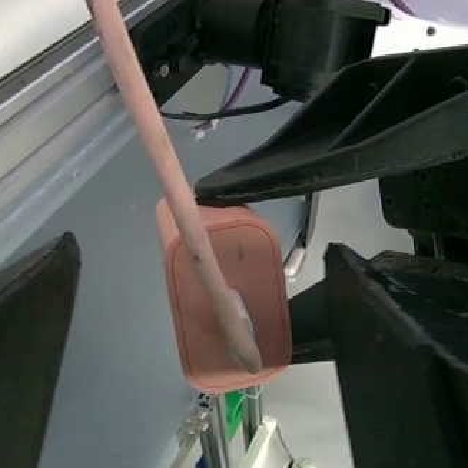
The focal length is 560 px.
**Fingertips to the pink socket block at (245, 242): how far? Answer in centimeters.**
Roughly 2.2 cm

